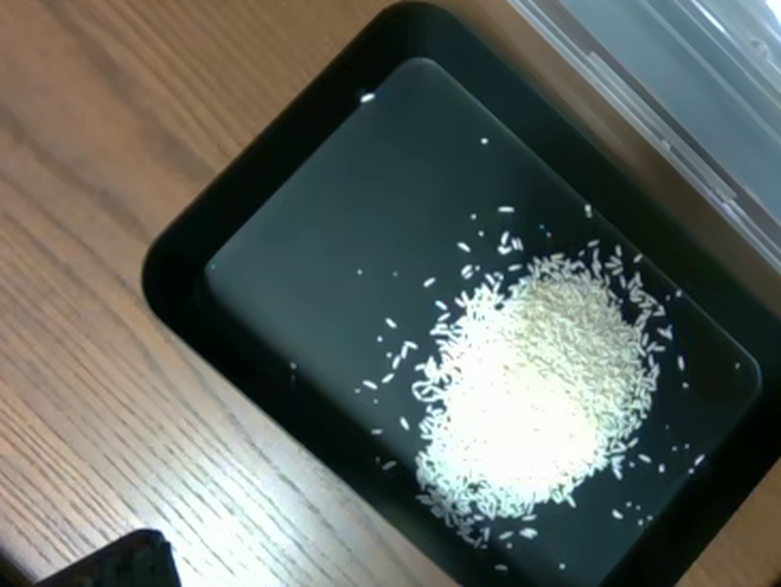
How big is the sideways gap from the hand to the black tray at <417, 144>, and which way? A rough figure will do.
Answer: 0.04 m left.
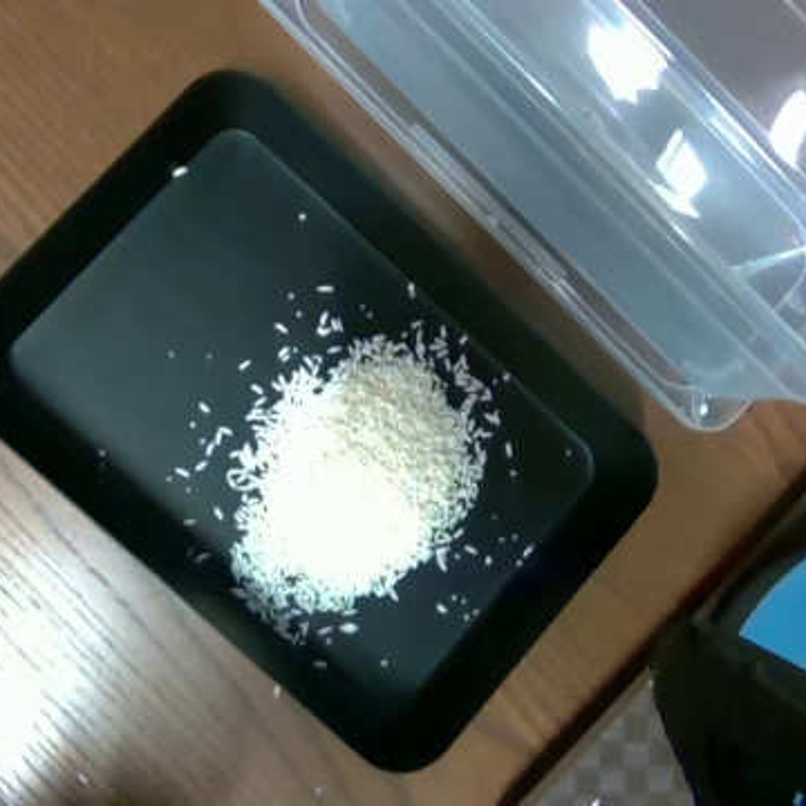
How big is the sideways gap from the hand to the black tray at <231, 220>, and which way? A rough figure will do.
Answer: 0.04 m left.
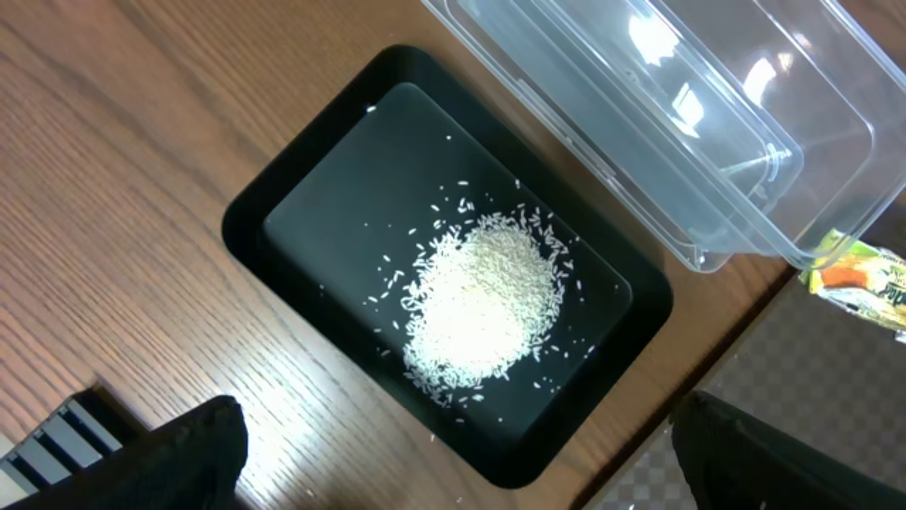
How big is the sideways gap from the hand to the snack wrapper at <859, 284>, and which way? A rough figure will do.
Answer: 0.32 m right.
